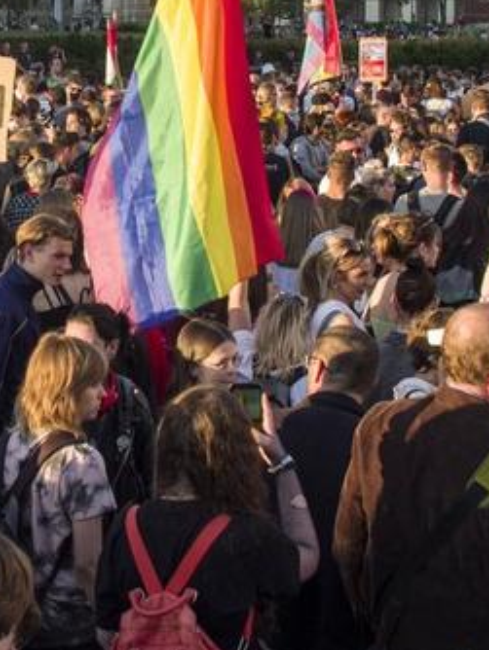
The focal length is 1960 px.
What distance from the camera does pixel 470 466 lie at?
4.95 meters

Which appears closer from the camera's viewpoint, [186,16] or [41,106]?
[186,16]

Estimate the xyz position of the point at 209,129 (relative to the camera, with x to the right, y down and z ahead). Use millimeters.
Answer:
(-133, -740, 7441)

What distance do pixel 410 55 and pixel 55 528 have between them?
4862 cm

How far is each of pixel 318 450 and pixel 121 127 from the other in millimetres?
2315

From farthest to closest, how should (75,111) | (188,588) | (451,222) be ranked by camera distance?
(75,111), (451,222), (188,588)

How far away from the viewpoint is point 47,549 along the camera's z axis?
560 cm

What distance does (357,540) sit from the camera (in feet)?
17.1

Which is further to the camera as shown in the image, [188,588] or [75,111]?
[75,111]

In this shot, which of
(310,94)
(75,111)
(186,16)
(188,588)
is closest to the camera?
(188,588)

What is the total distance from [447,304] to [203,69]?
3.34 metres

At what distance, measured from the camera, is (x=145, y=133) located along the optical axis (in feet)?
24.8

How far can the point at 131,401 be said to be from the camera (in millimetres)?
6711

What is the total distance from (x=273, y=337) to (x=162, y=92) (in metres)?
1.19

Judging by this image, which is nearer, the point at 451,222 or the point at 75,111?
the point at 451,222

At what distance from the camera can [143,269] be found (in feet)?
24.0

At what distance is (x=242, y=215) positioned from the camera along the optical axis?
7.35m

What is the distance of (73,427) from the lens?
5743mm

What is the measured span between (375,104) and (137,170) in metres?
14.2

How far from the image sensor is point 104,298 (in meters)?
7.28

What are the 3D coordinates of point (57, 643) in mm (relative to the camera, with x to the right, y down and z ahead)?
(-533, 909, 5577)

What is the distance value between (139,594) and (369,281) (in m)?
3.51

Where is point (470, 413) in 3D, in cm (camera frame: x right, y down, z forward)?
(58, 23, 502)
